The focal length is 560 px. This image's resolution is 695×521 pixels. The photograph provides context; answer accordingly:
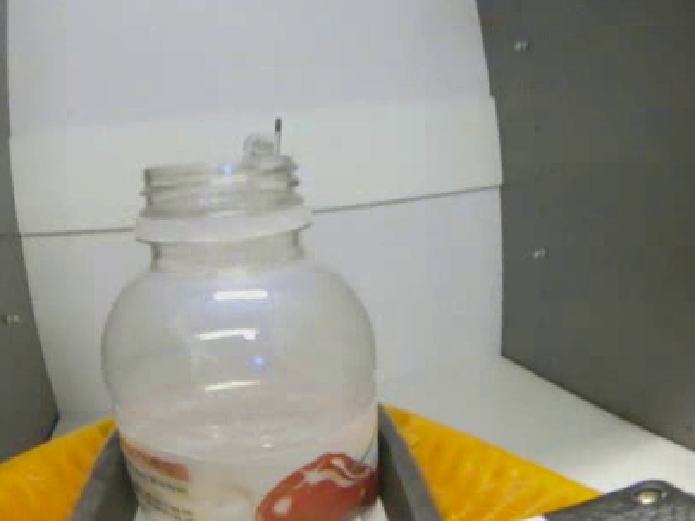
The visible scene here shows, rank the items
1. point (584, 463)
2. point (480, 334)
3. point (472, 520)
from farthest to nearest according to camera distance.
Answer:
point (480, 334) > point (584, 463) > point (472, 520)

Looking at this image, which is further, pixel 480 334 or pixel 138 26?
pixel 480 334

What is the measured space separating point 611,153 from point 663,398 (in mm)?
164

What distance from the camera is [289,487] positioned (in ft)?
0.360

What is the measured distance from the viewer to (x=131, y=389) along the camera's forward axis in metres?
0.110

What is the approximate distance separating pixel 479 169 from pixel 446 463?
1.085ft

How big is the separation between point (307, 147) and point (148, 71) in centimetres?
13.1

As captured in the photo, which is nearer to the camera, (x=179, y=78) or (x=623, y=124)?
(x=623, y=124)

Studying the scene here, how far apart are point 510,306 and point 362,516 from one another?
33.7 cm

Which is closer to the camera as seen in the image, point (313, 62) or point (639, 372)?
point (639, 372)

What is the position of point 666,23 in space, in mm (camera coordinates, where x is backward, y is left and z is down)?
(-219, -167, -118)

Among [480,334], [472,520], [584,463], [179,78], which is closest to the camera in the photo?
[472,520]

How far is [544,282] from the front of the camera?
38.4cm

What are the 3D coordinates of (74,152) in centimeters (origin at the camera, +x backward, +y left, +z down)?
(-35.1, 19.4, -8.2)

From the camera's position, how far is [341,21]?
1.211 feet

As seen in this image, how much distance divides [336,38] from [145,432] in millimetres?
349

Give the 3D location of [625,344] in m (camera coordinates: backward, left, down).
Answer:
(-0.303, -0.167, 0.067)

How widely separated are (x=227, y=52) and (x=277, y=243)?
0.988 ft

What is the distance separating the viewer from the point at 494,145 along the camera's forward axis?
1.360 feet

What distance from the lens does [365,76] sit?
38.3 centimetres

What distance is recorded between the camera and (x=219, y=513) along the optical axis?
108 mm

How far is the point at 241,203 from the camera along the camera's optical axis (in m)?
0.110

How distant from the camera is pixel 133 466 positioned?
11.4 centimetres
